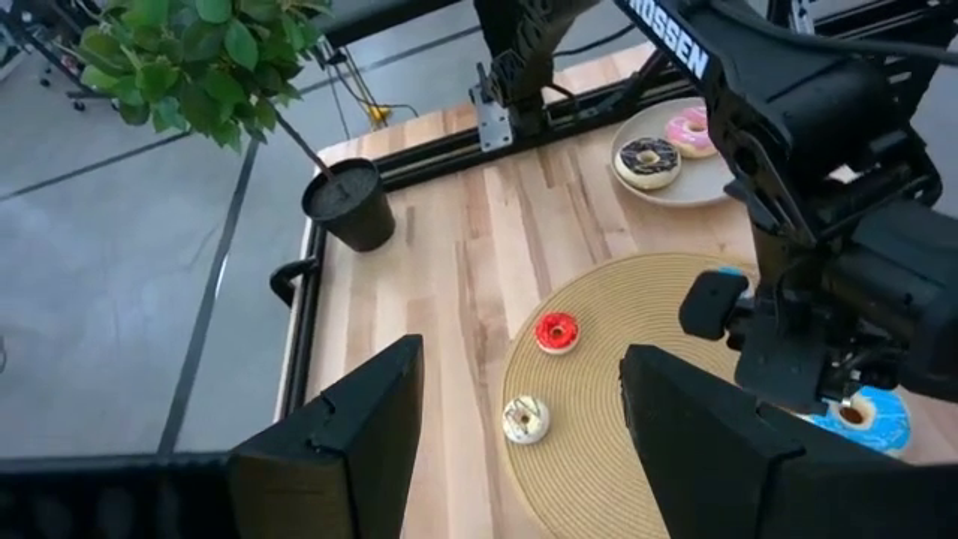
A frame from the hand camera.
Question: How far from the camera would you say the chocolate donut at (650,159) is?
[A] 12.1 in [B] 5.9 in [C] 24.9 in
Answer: C

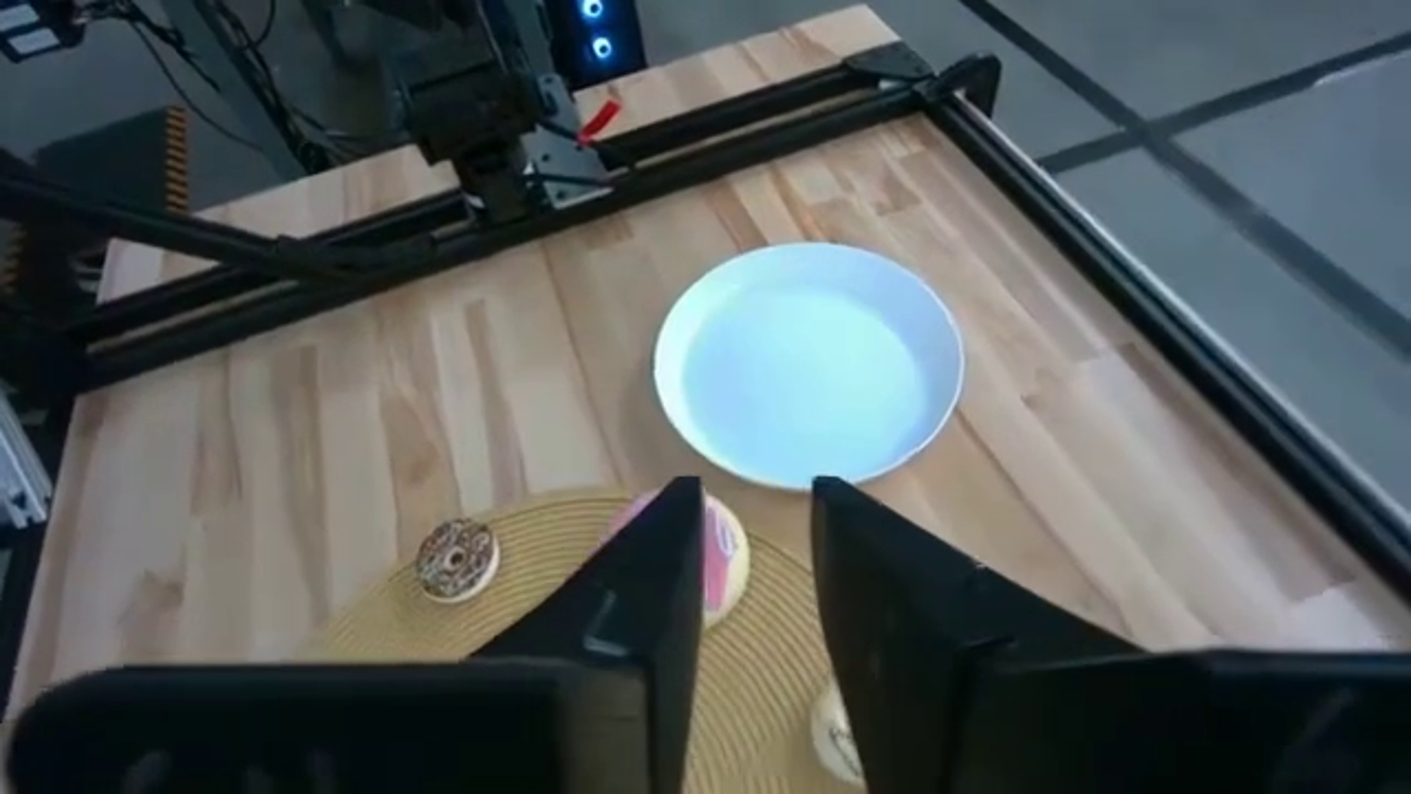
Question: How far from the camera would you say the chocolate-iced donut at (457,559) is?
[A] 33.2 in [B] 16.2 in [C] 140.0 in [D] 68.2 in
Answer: B

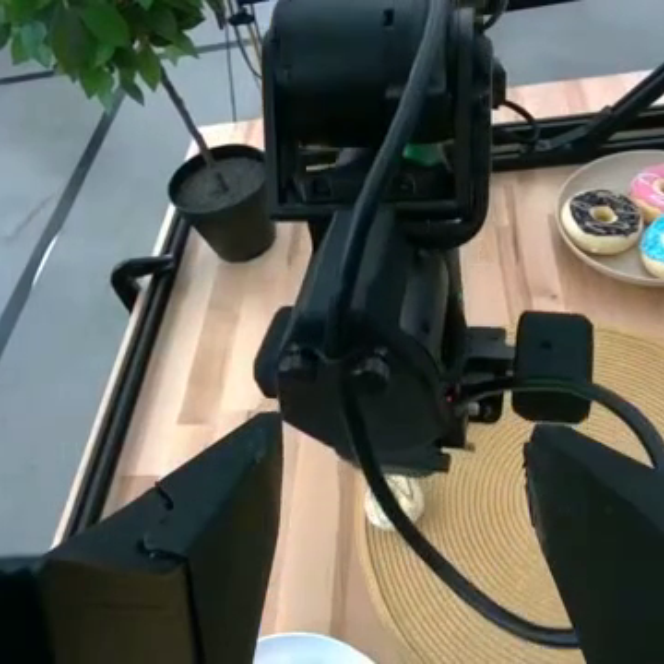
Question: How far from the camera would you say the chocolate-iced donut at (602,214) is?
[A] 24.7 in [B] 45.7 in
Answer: A

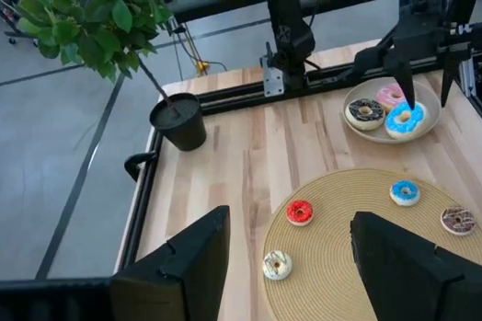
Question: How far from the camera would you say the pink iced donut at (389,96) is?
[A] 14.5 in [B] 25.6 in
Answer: B

